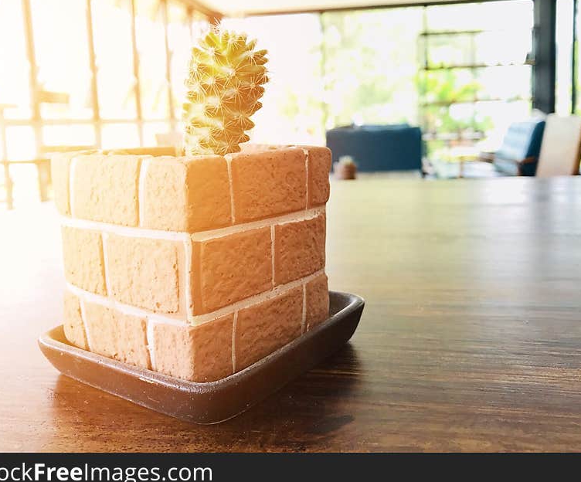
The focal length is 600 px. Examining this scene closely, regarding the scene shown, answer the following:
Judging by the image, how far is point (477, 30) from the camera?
31.5 ft

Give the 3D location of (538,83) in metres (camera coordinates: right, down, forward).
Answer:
(3.93, -2.50, 9.34)

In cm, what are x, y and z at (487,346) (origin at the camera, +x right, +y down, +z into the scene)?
(14, 8, 43)

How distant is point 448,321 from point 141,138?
8104 mm

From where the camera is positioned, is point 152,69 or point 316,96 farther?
point 316,96

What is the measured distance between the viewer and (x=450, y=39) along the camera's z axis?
31.7 feet

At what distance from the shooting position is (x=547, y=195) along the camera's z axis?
1.38 metres

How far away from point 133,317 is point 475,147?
981 cm

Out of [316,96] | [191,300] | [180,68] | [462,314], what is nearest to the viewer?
[191,300]

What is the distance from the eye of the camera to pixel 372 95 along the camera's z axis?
10.2 meters

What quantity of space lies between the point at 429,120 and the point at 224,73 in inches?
390

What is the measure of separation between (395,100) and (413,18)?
1352mm

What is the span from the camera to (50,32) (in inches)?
245

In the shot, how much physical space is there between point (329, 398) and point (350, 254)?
1.51ft

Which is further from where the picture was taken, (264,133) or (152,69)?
(264,133)

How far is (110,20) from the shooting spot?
7425 millimetres

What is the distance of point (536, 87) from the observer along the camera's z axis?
9380 mm

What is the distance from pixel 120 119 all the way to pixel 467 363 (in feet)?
25.4

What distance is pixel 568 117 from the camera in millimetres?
3554

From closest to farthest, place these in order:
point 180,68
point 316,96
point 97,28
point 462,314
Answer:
point 180,68, point 462,314, point 97,28, point 316,96

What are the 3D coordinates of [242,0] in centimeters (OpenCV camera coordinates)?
(-75, -374, 922)

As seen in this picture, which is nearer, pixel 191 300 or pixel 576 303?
pixel 191 300

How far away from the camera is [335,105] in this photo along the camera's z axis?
10251 millimetres
